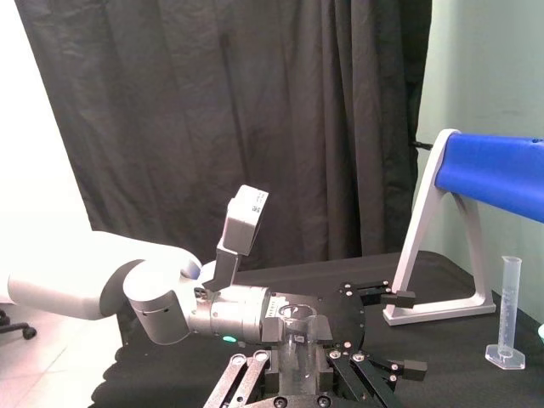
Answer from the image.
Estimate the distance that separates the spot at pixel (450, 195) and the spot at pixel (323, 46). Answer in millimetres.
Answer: Roughly 655 millimetres
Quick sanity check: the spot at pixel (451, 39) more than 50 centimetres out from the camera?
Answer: Yes
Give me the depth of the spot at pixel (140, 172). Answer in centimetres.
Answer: Roughly 124.7 centimetres
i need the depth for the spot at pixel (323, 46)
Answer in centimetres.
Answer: Roughly 92.8 centimetres
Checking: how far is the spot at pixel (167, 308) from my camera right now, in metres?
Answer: Roughly 0.338 metres
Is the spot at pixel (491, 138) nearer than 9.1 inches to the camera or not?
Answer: No
